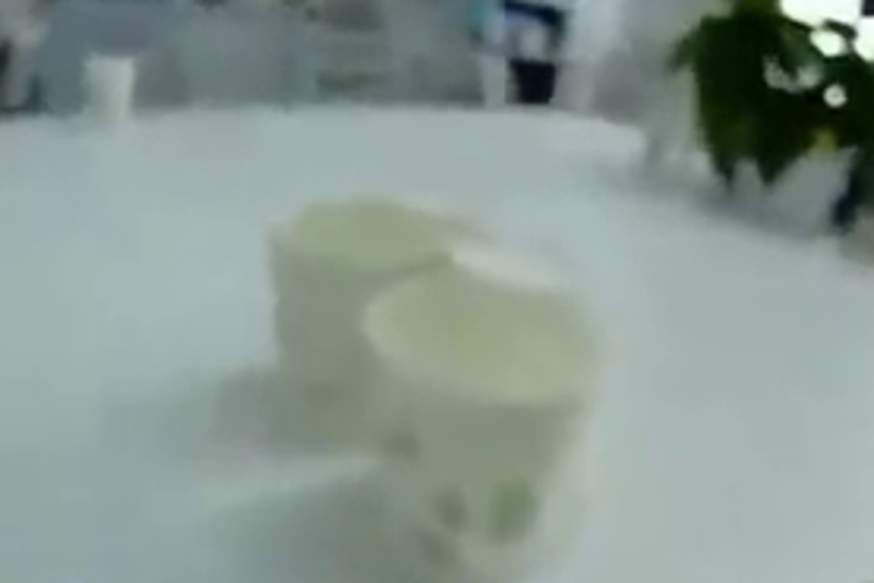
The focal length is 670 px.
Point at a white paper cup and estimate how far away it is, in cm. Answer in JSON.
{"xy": [484, 348], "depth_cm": 20.1}
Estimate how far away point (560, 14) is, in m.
5.768
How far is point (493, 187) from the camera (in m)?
0.687
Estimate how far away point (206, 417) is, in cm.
27.0
